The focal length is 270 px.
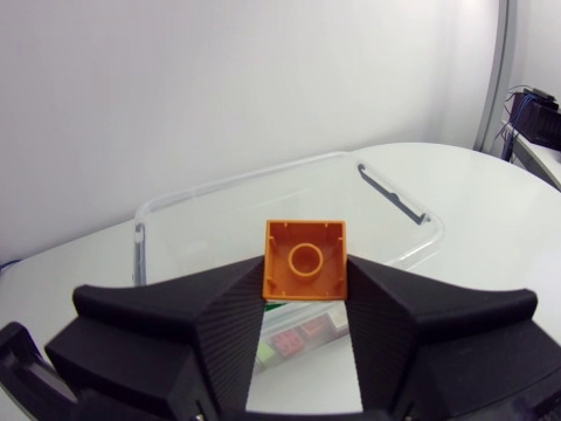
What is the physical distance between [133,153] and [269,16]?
394 mm

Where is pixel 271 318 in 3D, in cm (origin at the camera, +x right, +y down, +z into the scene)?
(-0.7, 7.3, 16.9)

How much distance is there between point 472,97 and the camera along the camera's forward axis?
0.922 meters

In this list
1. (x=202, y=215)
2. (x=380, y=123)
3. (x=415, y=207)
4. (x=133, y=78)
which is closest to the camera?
(x=415, y=207)

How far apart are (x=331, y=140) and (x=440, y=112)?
1.802ft

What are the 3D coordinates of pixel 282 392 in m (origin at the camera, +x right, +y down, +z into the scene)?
(-0.003, 0.219, 0.265)

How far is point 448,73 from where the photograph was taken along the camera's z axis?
0.760 meters

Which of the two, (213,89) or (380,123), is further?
(380,123)

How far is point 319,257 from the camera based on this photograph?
0.099 meters

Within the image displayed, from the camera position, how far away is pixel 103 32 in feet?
1.025

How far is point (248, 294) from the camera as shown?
7.8 centimetres

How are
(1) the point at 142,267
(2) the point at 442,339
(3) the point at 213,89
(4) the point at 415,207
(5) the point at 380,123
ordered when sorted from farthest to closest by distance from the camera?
(5) the point at 380,123 > (3) the point at 213,89 > (4) the point at 415,207 > (1) the point at 142,267 > (2) the point at 442,339

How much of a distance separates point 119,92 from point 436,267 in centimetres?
65.1

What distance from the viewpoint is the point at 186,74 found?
44.1 cm

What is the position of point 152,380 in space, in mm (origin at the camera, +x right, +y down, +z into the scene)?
(-21, 28, 33)

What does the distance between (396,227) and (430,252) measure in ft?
0.257

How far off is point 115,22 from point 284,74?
0.381 m

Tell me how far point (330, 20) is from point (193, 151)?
43.4 cm

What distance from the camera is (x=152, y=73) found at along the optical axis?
0.407 metres

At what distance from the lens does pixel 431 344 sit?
3.9 centimetres

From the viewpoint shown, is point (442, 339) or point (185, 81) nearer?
point (442, 339)

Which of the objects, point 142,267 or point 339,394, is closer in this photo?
point 142,267

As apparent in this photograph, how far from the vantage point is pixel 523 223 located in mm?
430
